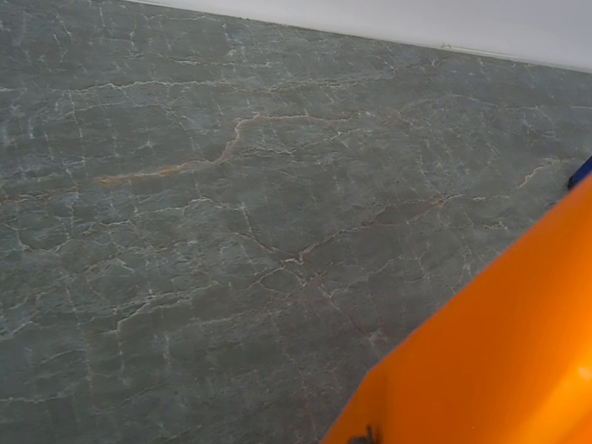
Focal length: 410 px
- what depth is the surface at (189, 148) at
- approx. 316 mm
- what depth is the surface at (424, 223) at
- approx. 305 mm
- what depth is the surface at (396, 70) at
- approx. 409 mm
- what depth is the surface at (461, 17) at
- approx. 449 mm
